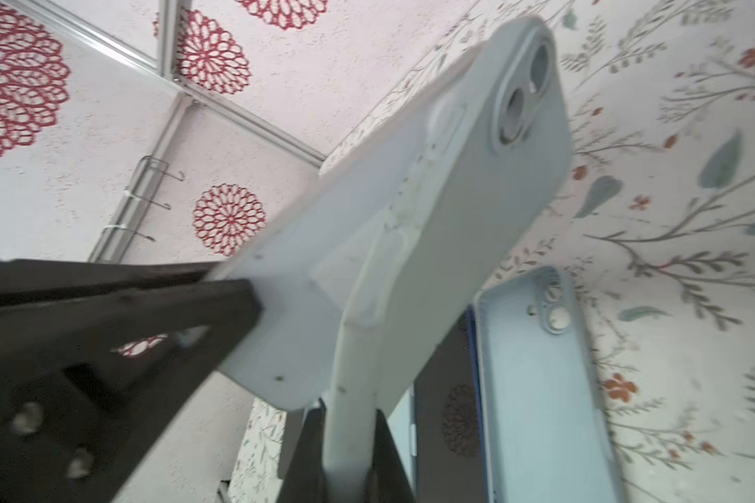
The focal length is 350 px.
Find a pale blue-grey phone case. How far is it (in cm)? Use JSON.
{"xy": [556, 491], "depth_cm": 19.5}
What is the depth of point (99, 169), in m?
0.736
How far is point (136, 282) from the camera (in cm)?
11.0
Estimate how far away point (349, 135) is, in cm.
81.3
